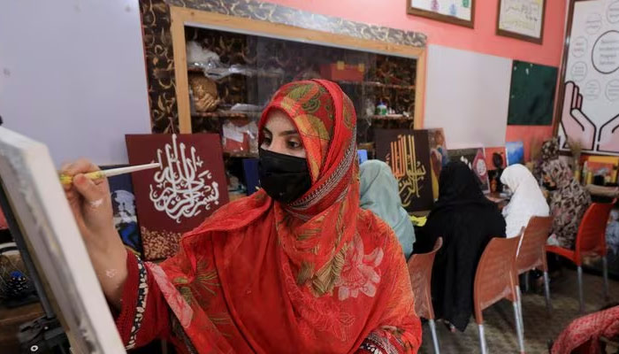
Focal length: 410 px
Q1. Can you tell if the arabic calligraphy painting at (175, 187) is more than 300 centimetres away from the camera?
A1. Nope

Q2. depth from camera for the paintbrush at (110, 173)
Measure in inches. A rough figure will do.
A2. 23 inches

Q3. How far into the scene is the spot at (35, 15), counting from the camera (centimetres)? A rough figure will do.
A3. 137 centimetres

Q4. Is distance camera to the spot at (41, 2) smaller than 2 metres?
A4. Yep

